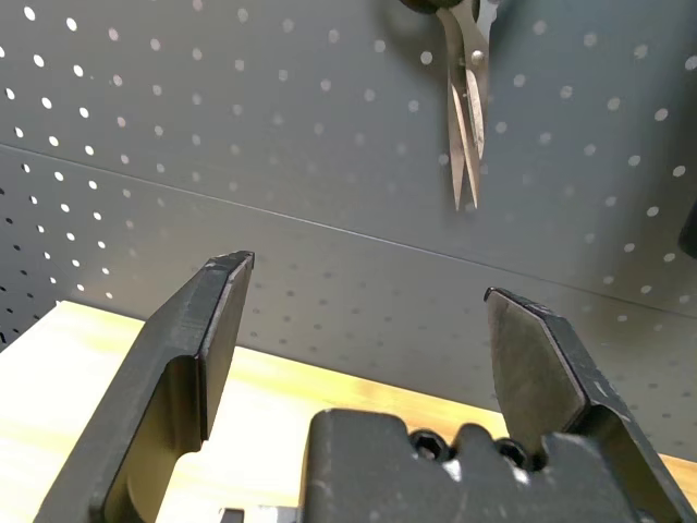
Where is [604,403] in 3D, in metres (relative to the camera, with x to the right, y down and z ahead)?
(0.048, 0.026, 0.079)

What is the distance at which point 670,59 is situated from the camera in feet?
0.61

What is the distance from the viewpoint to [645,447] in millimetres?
72

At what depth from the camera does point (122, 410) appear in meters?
0.07

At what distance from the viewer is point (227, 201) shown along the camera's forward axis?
0.27 meters

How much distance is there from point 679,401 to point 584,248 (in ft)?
0.50

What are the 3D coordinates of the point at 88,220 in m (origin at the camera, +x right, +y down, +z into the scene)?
(-0.174, -0.030, 0.295)

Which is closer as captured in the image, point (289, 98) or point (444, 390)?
point (289, 98)

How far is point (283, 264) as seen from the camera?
28.7 centimetres

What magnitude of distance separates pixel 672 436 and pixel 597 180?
0.737 feet

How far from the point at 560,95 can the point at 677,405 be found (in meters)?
0.24

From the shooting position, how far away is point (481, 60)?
0.596 ft

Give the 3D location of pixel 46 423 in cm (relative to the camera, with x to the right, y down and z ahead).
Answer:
(-19.7, 10.6, 28.7)

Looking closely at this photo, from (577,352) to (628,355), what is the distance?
0.24 metres

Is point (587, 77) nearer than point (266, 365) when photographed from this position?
Yes

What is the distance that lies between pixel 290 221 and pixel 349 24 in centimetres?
11.5

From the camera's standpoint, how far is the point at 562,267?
255mm

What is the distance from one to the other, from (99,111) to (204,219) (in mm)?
84

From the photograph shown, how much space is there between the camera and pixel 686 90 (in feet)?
0.63

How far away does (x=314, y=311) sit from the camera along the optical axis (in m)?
0.31
